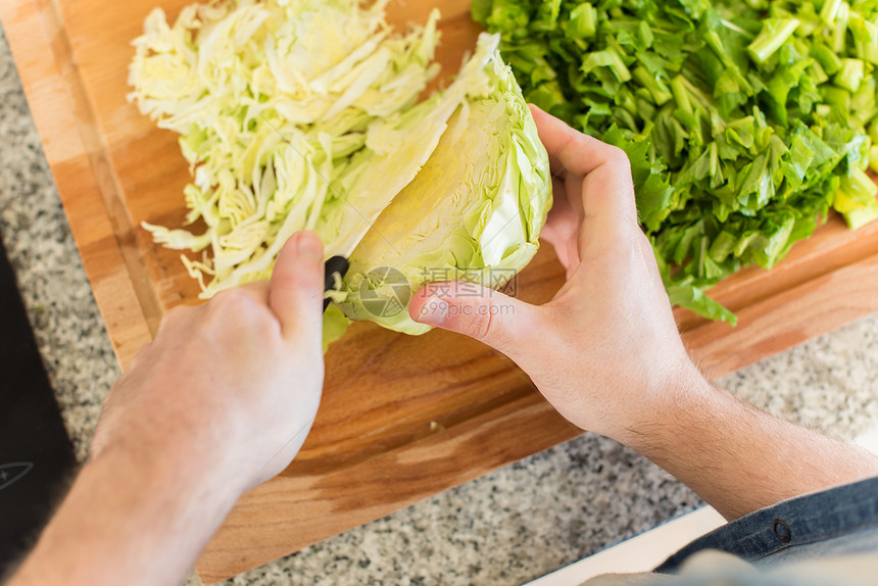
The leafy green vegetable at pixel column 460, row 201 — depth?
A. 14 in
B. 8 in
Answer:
A
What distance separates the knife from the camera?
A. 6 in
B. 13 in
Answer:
B
